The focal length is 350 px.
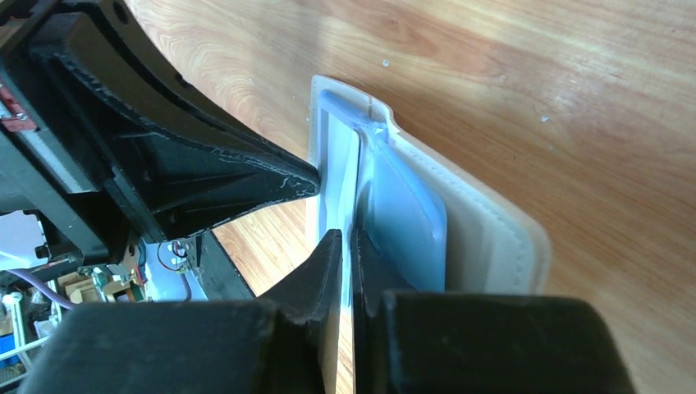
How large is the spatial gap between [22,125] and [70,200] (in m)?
0.034

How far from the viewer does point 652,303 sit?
0.097m

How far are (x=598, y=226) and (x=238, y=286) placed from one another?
334 mm

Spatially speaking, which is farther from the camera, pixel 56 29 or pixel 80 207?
pixel 80 207

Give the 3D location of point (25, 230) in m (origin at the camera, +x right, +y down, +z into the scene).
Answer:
(-0.142, 0.016, 0.155)

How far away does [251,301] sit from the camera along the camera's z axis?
0.113ft

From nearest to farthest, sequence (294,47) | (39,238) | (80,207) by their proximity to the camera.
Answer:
(80,207) → (39,238) → (294,47)

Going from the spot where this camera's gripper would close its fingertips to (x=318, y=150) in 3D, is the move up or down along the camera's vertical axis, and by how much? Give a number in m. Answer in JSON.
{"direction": "up", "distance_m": 0.042}

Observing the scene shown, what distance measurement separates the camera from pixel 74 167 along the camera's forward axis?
0.115m

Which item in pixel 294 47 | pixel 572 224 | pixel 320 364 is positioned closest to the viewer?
pixel 320 364

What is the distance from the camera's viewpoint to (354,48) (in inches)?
6.32

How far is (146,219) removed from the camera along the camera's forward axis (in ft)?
0.501

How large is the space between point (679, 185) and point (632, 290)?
0.107 ft

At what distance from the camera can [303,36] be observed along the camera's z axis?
188mm

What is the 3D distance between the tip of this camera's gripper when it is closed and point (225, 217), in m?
0.061

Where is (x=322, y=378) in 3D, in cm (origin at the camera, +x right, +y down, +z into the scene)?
(-0.4, 3.5, 6.7)

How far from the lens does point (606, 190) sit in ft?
0.323

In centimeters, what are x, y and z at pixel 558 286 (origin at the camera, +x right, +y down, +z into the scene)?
(7.1, 3.0, 11.5)

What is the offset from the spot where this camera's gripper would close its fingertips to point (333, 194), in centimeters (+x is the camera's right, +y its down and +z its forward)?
(0.1, -1.8, 2.4)

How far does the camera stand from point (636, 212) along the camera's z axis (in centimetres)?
9.5

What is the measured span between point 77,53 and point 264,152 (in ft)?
0.254

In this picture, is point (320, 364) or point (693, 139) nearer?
point (320, 364)

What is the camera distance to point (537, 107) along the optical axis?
107 mm

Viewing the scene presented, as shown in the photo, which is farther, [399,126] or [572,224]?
[399,126]

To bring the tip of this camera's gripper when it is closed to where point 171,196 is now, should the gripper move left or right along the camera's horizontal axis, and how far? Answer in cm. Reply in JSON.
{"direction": "left", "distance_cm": 7.1}

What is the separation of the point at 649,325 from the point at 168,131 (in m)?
0.165
